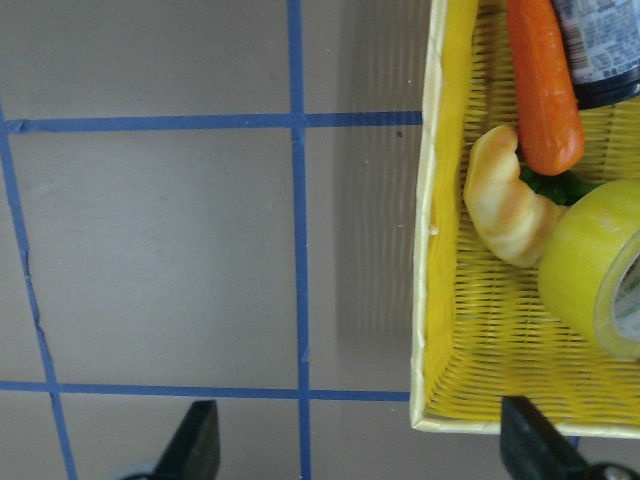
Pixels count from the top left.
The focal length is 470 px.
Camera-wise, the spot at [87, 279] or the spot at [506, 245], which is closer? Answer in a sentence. Between the spot at [87, 279] and the spot at [506, 245], the one more in the foreground is the spot at [506, 245].
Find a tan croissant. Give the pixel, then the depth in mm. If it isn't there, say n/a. [510, 199], 317 mm
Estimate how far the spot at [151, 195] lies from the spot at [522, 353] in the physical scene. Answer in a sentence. distance from the spot at [522, 353] to the spot at [151, 195] is roughly 330 mm
